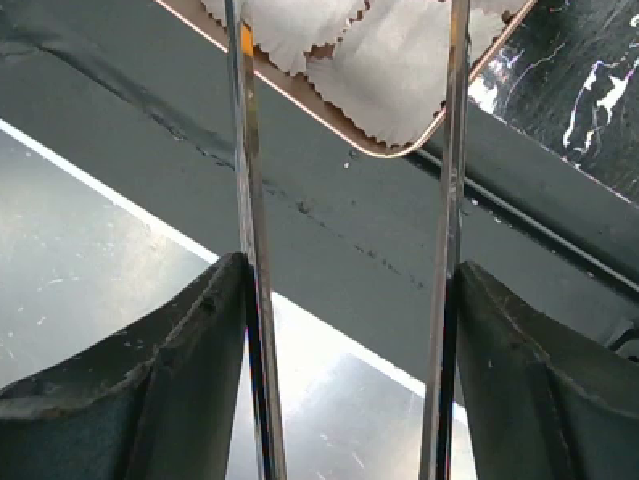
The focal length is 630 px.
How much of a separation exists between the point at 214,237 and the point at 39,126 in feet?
0.41

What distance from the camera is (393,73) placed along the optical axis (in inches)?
11.33

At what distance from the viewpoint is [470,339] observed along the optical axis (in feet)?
0.42

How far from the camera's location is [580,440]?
6.7cm

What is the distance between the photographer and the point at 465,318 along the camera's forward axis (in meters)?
0.14

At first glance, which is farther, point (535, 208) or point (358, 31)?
point (535, 208)

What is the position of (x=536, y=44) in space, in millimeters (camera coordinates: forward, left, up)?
(280, -101, 91)

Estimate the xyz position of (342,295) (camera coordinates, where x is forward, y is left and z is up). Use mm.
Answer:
(374, -14, -32)

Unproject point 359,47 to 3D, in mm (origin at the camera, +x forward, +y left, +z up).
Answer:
(285, -19, 89)

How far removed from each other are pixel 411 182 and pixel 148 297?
19.5 centimetres

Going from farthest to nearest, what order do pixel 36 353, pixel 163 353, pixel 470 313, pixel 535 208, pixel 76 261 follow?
pixel 36 353 → pixel 76 261 → pixel 535 208 → pixel 470 313 → pixel 163 353

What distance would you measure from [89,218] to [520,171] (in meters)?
0.26

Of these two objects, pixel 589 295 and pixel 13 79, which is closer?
pixel 589 295

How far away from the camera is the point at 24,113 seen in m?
0.38

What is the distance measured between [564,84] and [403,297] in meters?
0.15

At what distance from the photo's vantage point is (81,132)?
376 mm

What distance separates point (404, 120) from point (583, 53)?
0.09 meters

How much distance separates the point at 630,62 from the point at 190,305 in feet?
0.80

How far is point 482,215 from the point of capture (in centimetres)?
32.8

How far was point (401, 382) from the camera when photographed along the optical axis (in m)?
0.39

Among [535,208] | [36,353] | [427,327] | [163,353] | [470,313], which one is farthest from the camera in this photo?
[36,353]

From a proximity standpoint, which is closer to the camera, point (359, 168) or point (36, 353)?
point (359, 168)

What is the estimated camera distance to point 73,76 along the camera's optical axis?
360mm
